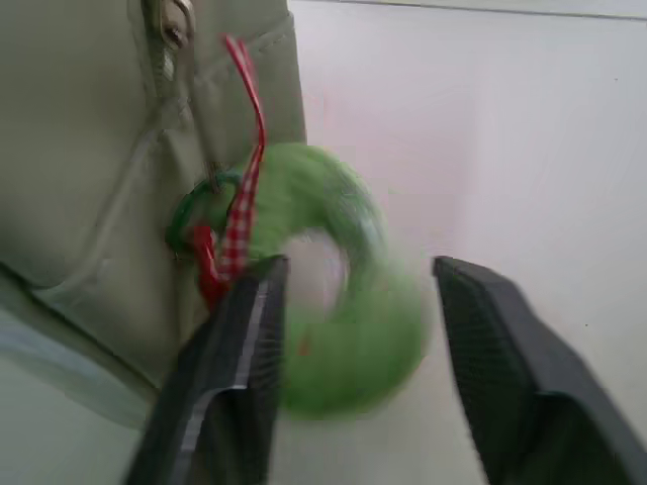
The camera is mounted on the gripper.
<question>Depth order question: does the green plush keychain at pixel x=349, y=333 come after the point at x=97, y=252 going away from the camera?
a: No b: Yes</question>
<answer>b: Yes</answer>
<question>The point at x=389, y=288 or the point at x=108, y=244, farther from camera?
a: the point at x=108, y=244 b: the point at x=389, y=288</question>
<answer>b: the point at x=389, y=288</answer>
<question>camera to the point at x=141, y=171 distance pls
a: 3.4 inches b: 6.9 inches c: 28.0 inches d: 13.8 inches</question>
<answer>a: 3.4 inches</answer>
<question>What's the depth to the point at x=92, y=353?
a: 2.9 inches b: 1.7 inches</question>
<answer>a: 2.9 inches</answer>
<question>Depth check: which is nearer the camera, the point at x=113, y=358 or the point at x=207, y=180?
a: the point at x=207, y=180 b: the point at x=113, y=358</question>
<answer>b: the point at x=113, y=358</answer>
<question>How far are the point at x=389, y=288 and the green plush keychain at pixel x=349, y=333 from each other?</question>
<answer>0.6 inches</answer>
